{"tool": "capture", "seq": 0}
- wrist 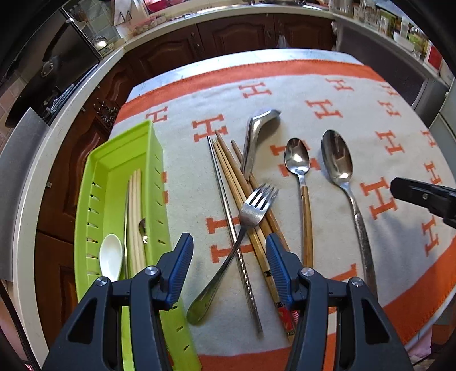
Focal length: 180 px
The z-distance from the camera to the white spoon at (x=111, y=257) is 16.5 centimetres.
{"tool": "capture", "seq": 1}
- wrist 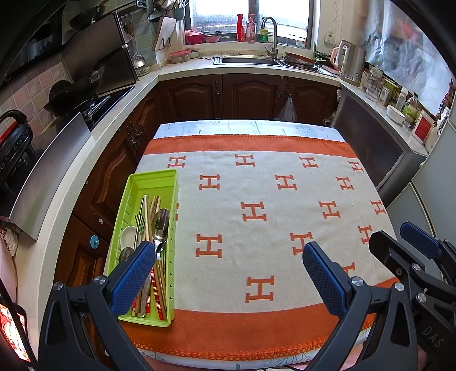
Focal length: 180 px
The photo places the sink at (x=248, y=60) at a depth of 90.5 centimetres.
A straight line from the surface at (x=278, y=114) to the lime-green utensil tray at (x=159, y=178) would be 89.7 centimetres long.
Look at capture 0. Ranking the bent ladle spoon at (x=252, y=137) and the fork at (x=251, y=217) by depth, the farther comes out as the bent ladle spoon.
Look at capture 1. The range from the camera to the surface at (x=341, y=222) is 32.6 centimetres.
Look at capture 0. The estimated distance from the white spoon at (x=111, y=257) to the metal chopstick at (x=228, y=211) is 15.1 centimetres.
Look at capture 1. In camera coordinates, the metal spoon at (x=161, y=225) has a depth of 29.8 centimetres.
